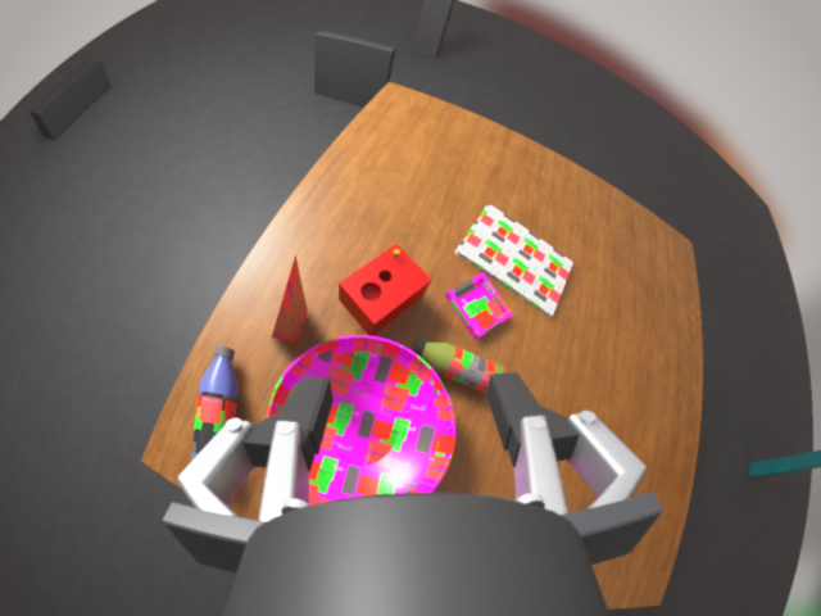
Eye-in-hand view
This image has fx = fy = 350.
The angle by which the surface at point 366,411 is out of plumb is 90 deg.
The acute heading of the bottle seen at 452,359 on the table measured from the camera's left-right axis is 21 deg.
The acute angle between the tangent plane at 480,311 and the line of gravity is 90 deg.
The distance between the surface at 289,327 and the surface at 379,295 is 14.3 cm.
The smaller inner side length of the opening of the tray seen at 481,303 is 6.5 cm.
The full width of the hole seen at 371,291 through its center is 3.0 cm.
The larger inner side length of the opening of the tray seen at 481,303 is 7.5 cm.
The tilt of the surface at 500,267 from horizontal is 0 deg.
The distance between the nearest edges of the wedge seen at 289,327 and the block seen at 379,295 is 5.3 cm.
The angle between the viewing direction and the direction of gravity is 25 deg.
